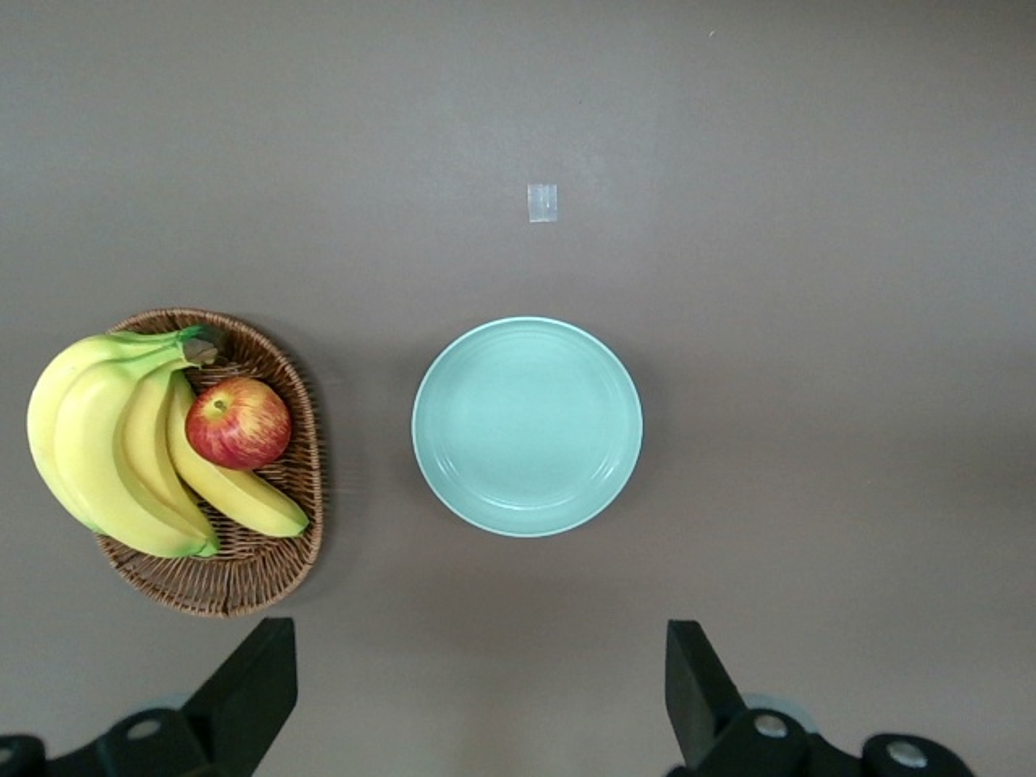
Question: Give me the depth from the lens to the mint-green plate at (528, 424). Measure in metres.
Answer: 0.561 metres

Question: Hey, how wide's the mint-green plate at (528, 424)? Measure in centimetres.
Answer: 19.9 centimetres

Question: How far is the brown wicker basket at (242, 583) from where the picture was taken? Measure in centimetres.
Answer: 57.9 centimetres

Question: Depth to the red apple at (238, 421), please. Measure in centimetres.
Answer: 48.4 centimetres

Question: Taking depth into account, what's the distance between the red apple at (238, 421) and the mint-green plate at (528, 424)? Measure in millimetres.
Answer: 238 millimetres

